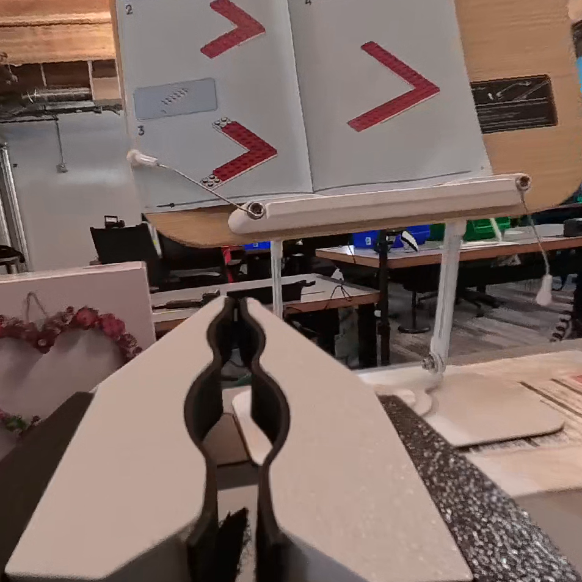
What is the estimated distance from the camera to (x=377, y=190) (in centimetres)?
36.3

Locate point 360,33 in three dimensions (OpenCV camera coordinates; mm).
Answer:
(43, -176, 383)

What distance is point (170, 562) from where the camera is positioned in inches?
2.46

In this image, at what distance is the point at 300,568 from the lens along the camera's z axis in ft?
0.217

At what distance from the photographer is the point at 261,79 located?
35.1 centimetres

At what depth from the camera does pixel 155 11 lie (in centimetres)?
34.7

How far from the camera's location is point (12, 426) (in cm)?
29.4

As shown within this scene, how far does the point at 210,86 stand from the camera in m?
0.345

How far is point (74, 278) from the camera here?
11.75 inches

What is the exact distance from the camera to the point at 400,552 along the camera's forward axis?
65 mm
